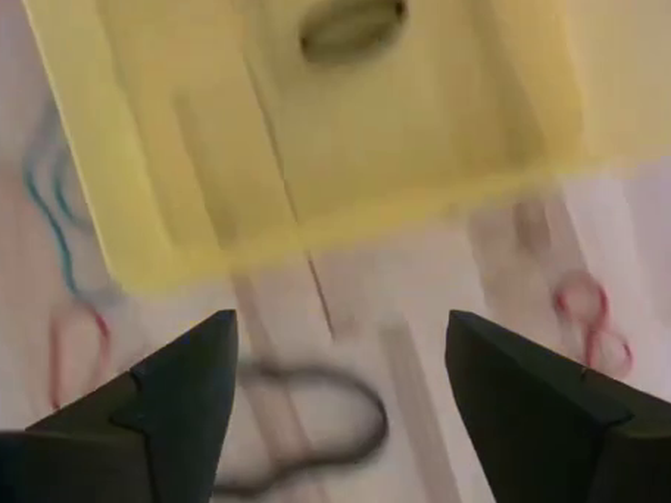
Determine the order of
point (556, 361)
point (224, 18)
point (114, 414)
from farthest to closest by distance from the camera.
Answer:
point (224, 18), point (556, 361), point (114, 414)

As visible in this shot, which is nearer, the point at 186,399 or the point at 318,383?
the point at 186,399

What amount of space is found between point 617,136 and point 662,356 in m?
0.13

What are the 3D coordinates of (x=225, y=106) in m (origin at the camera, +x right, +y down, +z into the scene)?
(-0.058, -0.077, 0.251)

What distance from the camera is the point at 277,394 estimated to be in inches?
10.58

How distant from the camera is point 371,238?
0.26 m

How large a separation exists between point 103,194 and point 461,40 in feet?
0.64

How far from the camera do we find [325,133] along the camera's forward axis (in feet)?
0.84

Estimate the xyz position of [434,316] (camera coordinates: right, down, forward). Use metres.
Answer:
(0.055, 0.036, 0.270)

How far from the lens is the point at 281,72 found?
0.25 m

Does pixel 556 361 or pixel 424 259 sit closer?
pixel 556 361

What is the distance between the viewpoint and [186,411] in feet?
0.22

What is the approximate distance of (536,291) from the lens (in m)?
0.27

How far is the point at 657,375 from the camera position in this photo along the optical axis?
0.28 m

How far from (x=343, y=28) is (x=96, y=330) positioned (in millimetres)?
211

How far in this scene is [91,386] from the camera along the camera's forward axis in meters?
0.26

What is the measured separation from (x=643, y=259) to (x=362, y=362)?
165 millimetres
